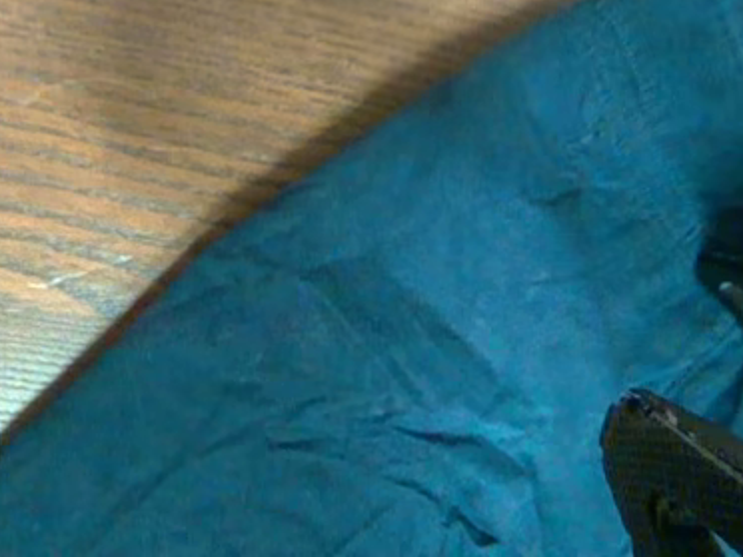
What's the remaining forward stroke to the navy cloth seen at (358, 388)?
Around 136 millimetres to go.
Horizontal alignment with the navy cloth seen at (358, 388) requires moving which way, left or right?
Hmm, right.
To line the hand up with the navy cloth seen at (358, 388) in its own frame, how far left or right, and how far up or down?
Shift 23 millimetres right and 116 millimetres down.
